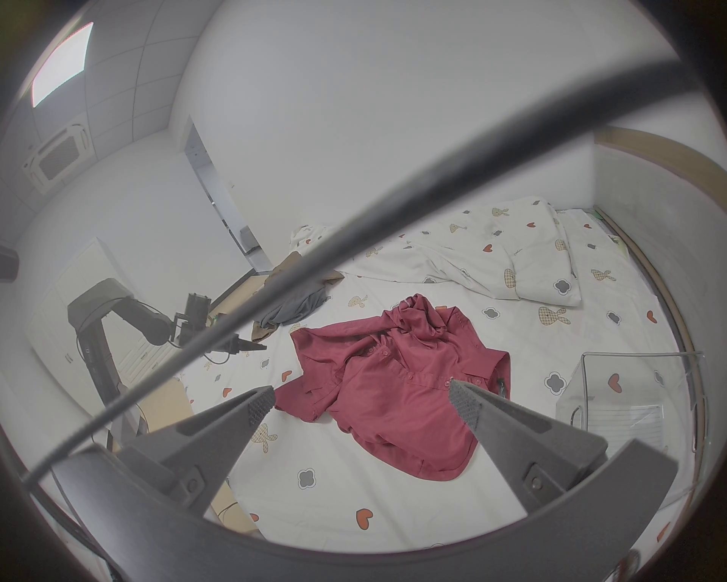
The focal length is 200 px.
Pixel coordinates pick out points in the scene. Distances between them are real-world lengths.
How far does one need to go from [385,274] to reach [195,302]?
0.64 metres

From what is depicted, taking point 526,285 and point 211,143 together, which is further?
point 211,143

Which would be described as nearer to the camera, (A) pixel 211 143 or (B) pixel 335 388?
(B) pixel 335 388

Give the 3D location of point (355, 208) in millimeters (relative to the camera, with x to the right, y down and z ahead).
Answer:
(-54, -565, 1280)

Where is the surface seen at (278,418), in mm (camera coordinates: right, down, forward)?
(-225, 337, 443)

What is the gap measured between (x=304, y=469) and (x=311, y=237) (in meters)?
1.35

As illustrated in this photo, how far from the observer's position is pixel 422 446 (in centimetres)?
25.5

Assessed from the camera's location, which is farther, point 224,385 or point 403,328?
point 224,385

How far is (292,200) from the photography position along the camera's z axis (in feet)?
5.01

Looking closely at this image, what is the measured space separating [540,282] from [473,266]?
0.658 feet

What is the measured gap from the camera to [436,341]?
0.44m

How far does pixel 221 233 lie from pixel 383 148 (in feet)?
10.24

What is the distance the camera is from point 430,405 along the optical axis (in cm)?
32.9

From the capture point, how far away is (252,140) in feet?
4.23

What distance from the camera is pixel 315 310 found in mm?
801

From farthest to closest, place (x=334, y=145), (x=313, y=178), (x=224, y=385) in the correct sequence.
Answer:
1. (x=313, y=178)
2. (x=334, y=145)
3. (x=224, y=385)

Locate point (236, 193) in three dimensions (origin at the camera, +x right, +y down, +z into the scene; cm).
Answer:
(-145.8, -111.9, 187.6)

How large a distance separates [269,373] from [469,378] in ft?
1.96

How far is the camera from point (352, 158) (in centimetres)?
105.9

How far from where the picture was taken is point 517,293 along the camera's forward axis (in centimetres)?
43.7

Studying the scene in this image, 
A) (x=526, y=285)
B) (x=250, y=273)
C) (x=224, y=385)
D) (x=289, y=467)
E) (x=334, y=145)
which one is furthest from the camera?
(x=250, y=273)

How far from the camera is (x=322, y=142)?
3.508 ft

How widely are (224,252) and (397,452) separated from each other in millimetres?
3650
